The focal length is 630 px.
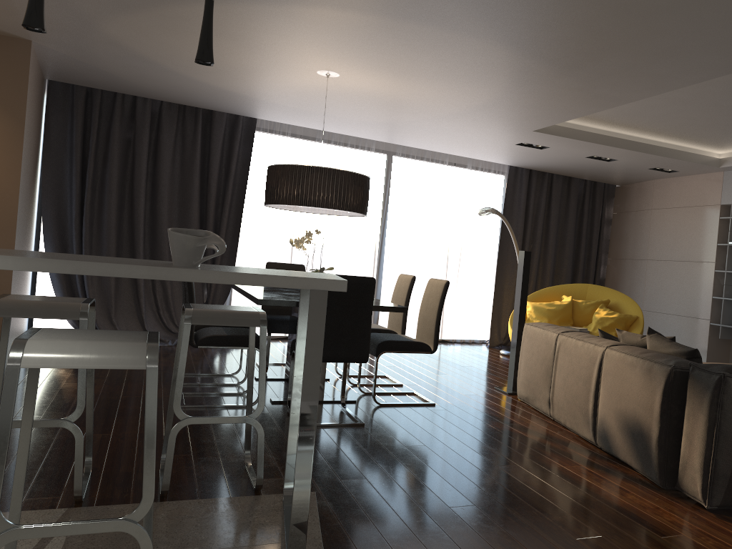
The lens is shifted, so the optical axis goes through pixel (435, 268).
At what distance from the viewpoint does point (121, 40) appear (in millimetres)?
4568

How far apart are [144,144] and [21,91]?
1.78 meters

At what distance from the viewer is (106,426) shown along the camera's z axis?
3.57m

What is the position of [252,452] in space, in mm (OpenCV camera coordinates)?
(-973, 980, 3350)

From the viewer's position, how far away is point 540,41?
386 cm

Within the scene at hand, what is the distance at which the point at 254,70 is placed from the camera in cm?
504

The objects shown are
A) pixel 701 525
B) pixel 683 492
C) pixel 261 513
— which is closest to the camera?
pixel 261 513

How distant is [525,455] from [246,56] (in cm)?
346

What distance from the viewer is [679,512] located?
3.01 meters

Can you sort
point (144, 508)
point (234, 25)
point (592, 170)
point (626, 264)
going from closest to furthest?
point (144, 508) → point (234, 25) → point (592, 170) → point (626, 264)

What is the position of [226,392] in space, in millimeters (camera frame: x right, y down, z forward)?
(-1522, 907, 4579)

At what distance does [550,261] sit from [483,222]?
1132 mm

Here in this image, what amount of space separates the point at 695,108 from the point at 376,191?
398 centimetres

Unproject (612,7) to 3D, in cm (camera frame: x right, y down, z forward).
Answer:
(93, -136, 328)

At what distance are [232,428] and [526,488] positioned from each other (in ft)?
5.82

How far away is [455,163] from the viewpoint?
28.5ft

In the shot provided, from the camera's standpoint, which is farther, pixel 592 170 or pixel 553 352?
pixel 592 170

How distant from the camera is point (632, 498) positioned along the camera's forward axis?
3.15 meters

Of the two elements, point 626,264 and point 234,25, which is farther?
point 626,264

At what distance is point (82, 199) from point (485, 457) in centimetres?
514

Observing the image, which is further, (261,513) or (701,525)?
(701,525)

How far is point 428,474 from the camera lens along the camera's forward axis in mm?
3246

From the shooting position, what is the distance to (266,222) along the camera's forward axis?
24.5 feet
